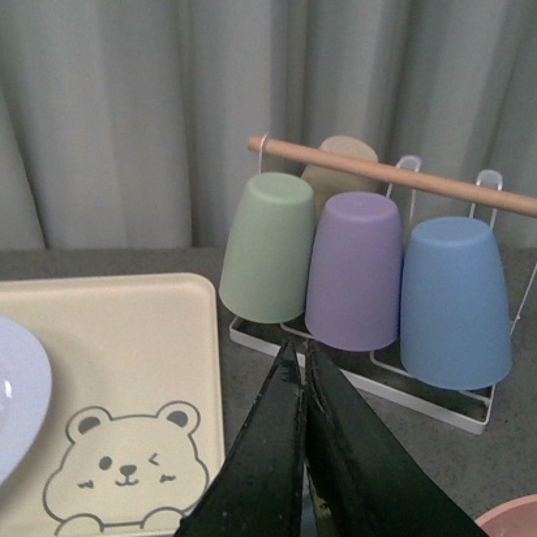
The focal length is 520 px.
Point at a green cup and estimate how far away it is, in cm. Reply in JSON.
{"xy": [269, 249], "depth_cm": 39.2}
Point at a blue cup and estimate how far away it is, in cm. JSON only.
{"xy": [455, 300], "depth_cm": 33.7}
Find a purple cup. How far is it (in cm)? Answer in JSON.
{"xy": [355, 273], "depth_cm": 36.6}
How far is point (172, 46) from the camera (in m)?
0.497
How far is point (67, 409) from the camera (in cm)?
41.2
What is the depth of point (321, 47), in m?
0.534
